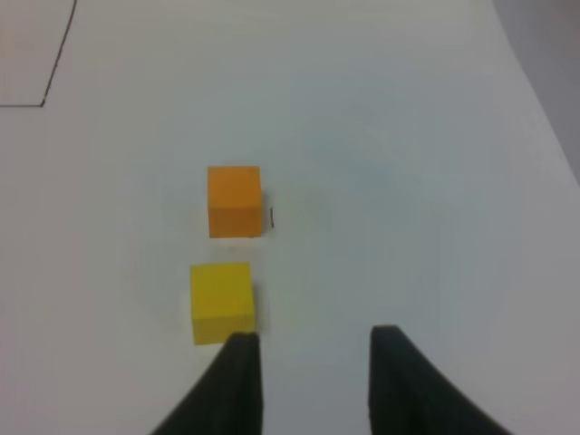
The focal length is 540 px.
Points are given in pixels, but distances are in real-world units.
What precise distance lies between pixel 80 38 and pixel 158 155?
0.592 feet

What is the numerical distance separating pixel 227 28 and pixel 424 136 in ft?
0.798

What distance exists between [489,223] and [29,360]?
355mm

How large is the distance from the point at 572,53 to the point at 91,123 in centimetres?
44.6

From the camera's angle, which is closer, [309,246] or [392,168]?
[309,246]

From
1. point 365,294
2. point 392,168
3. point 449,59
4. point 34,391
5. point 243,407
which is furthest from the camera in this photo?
point 449,59

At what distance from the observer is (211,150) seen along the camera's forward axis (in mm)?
476

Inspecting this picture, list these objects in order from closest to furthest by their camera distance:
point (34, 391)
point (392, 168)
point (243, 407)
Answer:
1. point (243, 407)
2. point (34, 391)
3. point (392, 168)

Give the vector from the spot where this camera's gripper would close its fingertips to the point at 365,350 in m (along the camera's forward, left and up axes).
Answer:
(0.251, -0.048, -0.057)

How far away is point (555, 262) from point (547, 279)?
0.020 m

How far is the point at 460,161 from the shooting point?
19.42 inches

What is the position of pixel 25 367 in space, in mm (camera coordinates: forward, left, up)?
(346, 165, -92)

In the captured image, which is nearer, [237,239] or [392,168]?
[237,239]

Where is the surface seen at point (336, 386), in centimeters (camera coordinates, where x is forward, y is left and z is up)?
(35.3, -3.1, -10.7)

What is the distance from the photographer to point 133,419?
33.1 cm

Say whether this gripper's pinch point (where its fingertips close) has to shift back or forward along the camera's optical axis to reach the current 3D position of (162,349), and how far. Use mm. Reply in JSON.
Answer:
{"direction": "forward", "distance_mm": 241}

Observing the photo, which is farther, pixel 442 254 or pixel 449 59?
pixel 449 59

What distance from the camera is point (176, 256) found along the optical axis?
406 mm

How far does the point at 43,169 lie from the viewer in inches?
17.55

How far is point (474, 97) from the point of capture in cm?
55.3

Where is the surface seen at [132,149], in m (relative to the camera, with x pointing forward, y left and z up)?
(0.467, 0.132, 0.061)

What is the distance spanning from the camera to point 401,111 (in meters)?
0.532

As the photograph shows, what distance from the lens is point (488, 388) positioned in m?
0.360

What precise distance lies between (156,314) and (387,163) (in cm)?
23.9

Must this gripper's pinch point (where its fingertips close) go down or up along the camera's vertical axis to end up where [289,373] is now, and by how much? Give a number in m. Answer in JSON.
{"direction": "down", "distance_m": 0.069}

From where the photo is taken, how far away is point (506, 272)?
0.420 meters

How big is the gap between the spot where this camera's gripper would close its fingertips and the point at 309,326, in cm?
26.3
